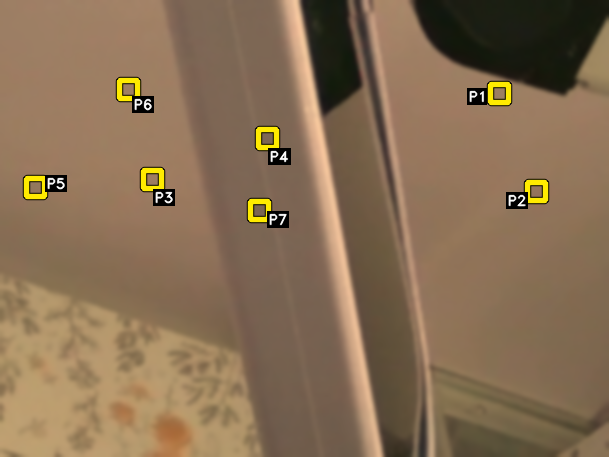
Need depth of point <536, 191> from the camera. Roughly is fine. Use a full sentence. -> From where the picture was taken, point <536, 191> is about 74 centimeters away.
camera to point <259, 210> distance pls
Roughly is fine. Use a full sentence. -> From where the picture was taken, point <259, 210> is about 8 centimeters away.
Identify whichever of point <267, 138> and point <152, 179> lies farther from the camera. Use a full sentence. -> Ranking point <267, 138> and point <152, 179> by depth, the farther comes out as point <152, 179>.
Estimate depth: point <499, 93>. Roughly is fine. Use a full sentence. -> Looking through the camera, point <499, 93> is about 69 centimeters away.
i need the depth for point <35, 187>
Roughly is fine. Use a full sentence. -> The scene depth at point <35, 187> is 71 centimeters.
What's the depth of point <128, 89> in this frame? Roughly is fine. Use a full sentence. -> Point <128, 89> sits 67 centimeters from the camera.
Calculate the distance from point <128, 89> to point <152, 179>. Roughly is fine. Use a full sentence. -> The real-world distance between point <128, 89> and point <152, 179> is approximately 8 centimeters.
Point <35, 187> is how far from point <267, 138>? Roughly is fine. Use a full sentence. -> Going straight from point <267, 138> to point <35, 187> covers 67 centimeters.
